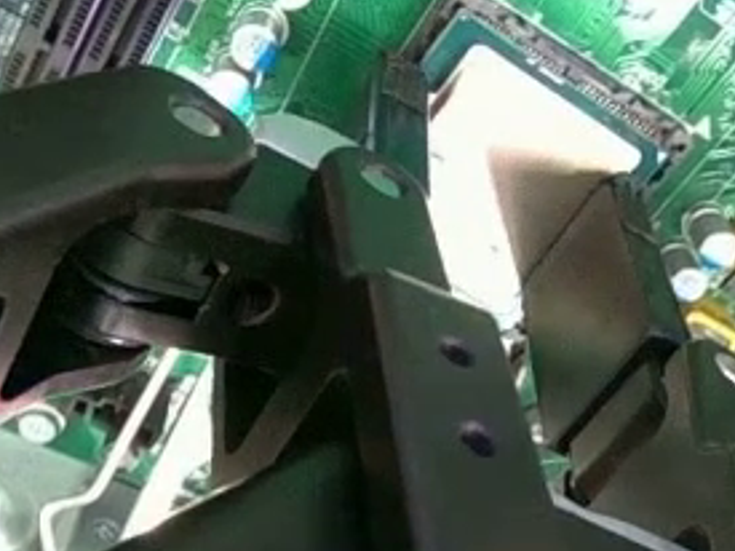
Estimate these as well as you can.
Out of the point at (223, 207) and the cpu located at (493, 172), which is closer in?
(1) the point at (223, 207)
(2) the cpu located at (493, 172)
1
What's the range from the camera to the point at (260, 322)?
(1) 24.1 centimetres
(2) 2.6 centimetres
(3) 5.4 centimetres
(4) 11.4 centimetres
4
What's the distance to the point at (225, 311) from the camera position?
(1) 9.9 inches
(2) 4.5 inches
2
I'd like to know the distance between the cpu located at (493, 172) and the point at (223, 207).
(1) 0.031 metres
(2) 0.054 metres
2
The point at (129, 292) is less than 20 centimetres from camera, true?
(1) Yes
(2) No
1
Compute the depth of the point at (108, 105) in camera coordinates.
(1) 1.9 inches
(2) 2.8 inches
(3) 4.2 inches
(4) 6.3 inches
3
